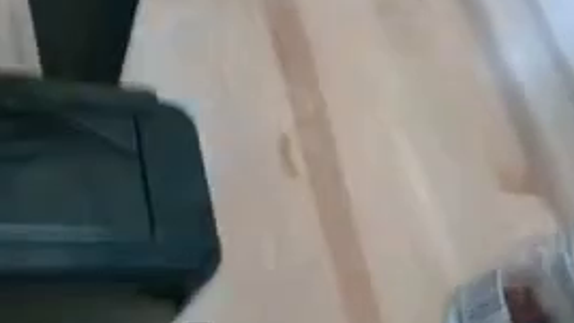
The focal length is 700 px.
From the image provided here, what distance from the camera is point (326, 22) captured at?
10.87 inches

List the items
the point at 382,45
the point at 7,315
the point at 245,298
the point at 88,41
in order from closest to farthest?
the point at 7,315
the point at 88,41
the point at 245,298
the point at 382,45

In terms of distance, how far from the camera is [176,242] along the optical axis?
9.2 centimetres

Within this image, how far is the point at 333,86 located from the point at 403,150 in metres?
0.04

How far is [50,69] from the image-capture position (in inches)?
6.11

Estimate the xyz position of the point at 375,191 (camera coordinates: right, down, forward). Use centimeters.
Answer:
(3.0, 1.0, 23.6)

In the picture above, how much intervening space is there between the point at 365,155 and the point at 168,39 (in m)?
0.08

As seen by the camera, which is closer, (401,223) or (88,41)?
(88,41)

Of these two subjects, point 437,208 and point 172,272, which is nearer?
point 172,272

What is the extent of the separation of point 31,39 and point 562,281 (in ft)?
0.54

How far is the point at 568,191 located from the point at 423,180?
8.0 centimetres

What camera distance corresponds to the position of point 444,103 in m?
0.28

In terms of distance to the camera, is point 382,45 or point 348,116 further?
point 382,45

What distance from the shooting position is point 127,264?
3.45 inches

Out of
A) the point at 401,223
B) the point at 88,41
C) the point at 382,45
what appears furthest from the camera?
the point at 382,45

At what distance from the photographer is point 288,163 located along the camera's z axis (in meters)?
0.22

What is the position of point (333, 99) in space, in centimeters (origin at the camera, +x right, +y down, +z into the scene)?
(1.7, -2.2, 25.2)

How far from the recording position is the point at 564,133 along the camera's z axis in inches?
12.33

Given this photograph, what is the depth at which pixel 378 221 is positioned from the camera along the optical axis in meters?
0.23

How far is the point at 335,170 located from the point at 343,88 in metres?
0.04

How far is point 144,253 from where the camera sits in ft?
0.29

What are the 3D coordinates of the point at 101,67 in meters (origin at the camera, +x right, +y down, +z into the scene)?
(-0.038, -0.019, 0.146)

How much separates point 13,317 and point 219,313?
96 millimetres
